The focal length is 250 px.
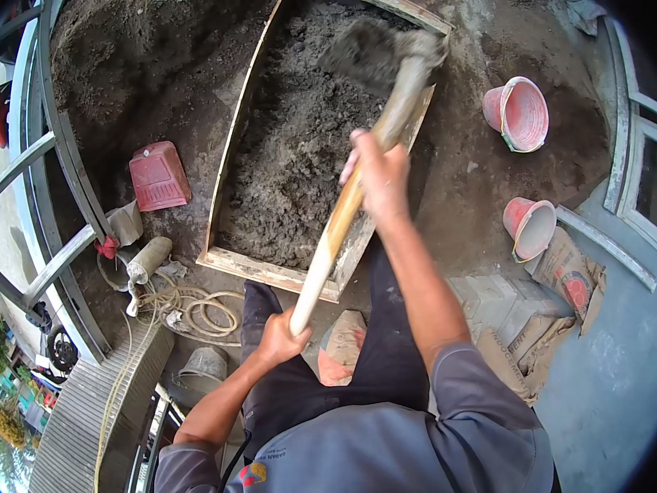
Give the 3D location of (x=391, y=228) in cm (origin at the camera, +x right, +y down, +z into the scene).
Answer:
(8.2, -2.4, 32.2)

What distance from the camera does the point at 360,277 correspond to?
1182 mm

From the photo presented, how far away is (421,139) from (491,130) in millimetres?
335

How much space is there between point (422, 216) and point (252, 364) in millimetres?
868

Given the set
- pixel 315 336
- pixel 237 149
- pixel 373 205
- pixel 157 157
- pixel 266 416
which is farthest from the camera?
pixel 315 336

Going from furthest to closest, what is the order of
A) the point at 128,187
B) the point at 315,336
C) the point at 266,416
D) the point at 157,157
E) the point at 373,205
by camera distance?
the point at 315,336 > the point at 128,187 > the point at 157,157 > the point at 266,416 > the point at 373,205

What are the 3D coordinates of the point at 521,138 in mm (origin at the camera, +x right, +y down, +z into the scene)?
(772, -434, 713)

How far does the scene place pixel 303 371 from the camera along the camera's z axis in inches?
24.33

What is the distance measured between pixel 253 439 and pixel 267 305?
513 millimetres

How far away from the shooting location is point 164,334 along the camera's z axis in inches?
47.85

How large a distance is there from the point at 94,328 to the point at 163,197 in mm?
755

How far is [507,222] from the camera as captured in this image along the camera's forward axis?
0.99m

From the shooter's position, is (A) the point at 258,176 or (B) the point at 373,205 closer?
(B) the point at 373,205

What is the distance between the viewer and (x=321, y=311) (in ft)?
4.22

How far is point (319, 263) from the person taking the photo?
406 mm

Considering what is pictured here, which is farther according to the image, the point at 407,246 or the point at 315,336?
the point at 315,336

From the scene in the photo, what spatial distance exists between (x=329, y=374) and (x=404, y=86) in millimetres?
1137

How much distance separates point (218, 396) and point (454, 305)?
17.04 inches

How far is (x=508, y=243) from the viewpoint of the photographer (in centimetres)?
109.9

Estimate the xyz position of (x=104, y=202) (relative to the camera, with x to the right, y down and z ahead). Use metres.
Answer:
(-1.102, -0.236, 0.865)

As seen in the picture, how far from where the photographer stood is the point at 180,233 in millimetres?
1016

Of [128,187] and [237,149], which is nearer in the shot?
[237,149]

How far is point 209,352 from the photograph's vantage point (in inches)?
53.07
